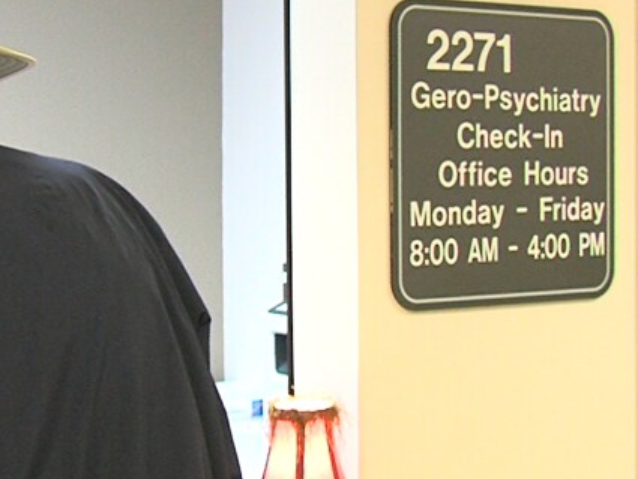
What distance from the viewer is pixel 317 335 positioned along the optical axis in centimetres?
222

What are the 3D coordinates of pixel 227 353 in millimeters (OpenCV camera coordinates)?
(-283, 353, 4344)

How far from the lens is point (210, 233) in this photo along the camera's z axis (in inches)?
171

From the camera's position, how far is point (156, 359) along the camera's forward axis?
1.38 metres

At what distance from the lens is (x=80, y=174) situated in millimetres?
1436

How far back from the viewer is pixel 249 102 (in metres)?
4.25

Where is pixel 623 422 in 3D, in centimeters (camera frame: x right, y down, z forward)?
(52, 32, 242)

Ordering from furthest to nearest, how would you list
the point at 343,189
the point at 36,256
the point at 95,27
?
the point at 95,27 → the point at 343,189 → the point at 36,256

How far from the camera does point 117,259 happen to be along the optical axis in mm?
1383

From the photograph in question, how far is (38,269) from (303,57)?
3.26ft

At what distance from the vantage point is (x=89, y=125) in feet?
13.5

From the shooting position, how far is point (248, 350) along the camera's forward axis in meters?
4.22

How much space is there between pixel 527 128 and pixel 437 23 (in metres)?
0.23

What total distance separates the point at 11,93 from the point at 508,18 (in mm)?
2083

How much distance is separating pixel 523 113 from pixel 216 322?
222 cm

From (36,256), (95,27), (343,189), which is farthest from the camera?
(95,27)

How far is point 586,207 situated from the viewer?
235cm

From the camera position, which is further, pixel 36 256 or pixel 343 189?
pixel 343 189

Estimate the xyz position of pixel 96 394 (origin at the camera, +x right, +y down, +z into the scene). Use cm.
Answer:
(-21, 15, 133)

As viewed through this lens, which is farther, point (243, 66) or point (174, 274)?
point (243, 66)

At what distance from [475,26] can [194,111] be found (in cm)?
217

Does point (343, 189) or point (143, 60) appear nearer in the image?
point (343, 189)

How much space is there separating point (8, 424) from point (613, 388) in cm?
138
